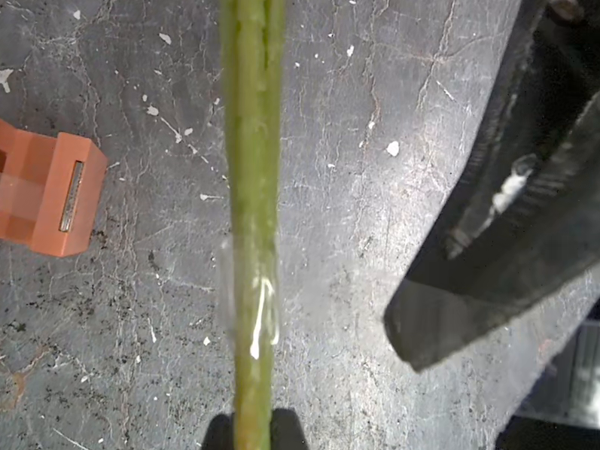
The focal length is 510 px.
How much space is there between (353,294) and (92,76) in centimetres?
16.9

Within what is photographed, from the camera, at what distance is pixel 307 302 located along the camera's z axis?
0.872 ft

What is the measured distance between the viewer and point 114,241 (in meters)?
0.242

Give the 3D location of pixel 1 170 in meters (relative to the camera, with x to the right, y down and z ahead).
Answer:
(-0.126, -0.022, 0.201)

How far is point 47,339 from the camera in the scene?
23.3cm

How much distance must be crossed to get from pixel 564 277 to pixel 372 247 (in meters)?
0.205

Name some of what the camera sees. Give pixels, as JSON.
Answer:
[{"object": "long green stems", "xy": [252, 44]}]

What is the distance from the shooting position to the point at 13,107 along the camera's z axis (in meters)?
0.229

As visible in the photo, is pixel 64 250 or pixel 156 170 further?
pixel 156 170

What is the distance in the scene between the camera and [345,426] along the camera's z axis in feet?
0.888

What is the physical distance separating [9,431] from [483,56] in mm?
305

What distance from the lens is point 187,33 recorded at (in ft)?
0.824

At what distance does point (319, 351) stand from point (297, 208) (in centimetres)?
6.9

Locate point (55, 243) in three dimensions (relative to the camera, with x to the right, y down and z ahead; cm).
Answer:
(-9.2, 0.6, 18.3)

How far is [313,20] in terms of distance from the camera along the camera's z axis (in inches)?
10.57

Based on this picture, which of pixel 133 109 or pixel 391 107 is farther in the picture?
pixel 391 107

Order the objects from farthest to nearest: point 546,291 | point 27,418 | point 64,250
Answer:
point 27,418 → point 64,250 → point 546,291

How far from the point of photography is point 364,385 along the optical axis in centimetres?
27.4
